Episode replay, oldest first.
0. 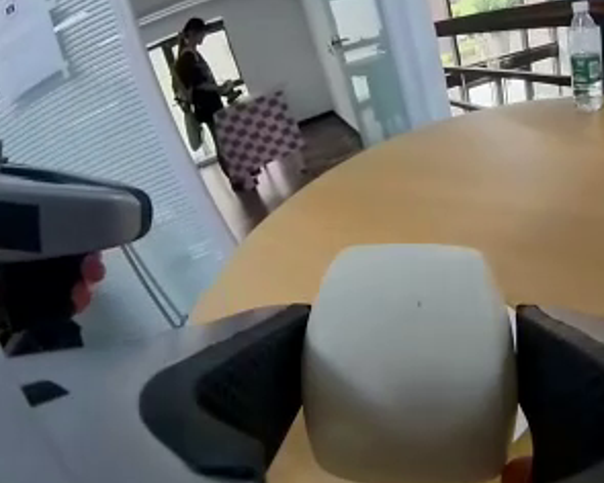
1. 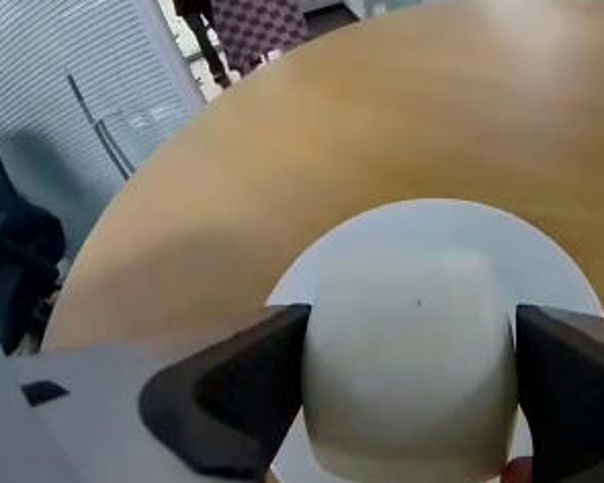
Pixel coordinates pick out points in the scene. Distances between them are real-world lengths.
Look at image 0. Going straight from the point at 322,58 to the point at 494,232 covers 12.2 feet.
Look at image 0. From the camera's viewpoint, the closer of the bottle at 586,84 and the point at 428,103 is the bottle at 586,84.
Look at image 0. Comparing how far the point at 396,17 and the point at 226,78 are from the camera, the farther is the point at 226,78.
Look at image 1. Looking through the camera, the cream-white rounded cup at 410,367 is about 0.2 feet away.
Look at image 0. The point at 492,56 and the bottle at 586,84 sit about 16.7 feet from each other.
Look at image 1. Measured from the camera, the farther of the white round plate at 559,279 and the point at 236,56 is the point at 236,56.
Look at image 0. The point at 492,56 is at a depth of 12.5 feet.
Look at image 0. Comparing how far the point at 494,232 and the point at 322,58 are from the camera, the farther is the point at 322,58.
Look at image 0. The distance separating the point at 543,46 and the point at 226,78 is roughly 17.8 feet.
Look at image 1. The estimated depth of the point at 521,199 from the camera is 0.5 feet.
